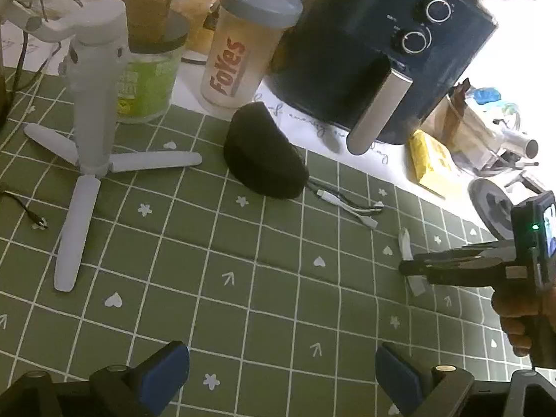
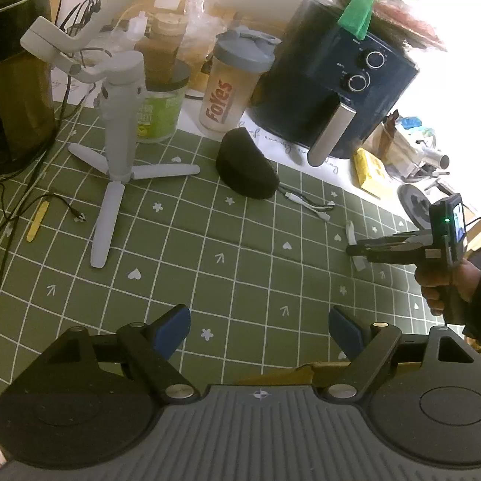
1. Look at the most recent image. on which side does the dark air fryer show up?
right
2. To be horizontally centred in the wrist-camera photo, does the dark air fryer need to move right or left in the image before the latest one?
left
